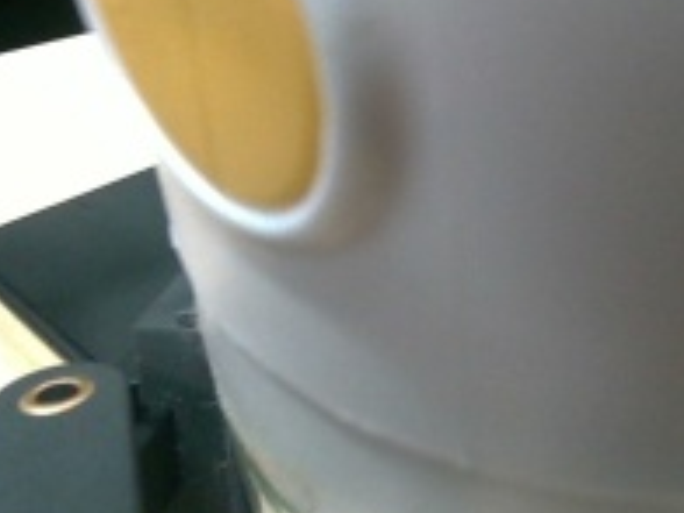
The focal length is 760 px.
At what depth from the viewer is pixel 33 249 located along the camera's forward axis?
1.141ft

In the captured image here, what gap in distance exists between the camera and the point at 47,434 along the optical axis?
7.2 cm

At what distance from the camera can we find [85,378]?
79 millimetres

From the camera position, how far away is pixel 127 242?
34.7 centimetres

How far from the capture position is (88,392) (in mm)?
77

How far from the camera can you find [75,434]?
72 mm

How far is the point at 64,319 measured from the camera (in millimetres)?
316

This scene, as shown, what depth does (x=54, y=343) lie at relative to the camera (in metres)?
0.308

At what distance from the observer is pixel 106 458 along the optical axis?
2.71 inches
